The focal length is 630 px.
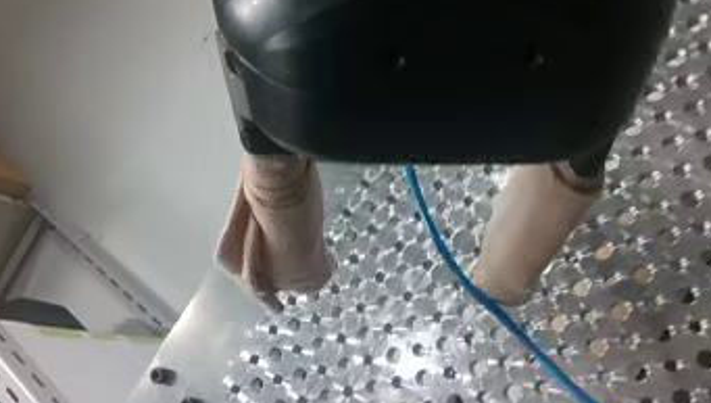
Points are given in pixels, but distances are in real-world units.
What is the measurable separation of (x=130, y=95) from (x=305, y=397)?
4.213 feet

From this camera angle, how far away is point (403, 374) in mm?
321

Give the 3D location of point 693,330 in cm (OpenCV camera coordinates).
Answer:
(14.6, 5.6, 27.0)

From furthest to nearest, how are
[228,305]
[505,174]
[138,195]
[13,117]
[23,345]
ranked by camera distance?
1. [13,117]
2. [138,195]
3. [23,345]
4. [228,305]
5. [505,174]

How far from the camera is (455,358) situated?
31.2cm

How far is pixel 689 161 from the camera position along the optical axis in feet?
0.953

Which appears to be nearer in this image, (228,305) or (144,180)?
(228,305)

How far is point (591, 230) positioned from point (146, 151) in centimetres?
125.4

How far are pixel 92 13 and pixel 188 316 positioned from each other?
1.441 metres

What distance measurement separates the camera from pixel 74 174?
1.472 m

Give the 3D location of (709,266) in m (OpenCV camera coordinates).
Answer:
(0.155, 0.028, 0.274)

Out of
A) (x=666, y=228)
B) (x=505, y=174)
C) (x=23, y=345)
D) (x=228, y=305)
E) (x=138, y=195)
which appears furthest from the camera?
(x=138, y=195)

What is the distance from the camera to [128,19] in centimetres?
155.0

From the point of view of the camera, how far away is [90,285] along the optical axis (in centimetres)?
137.4

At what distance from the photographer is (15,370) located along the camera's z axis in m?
0.760

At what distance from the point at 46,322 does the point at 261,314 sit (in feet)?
2.961

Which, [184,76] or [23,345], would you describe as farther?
[184,76]

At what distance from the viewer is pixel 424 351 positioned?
320 millimetres

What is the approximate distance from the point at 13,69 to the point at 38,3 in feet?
0.632

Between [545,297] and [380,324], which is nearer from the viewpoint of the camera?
[545,297]

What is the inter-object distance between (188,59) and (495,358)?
127.5 centimetres

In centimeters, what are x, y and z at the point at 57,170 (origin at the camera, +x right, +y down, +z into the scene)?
(-69.0, -7.2, 149.6)

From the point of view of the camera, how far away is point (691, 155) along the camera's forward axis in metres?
0.291
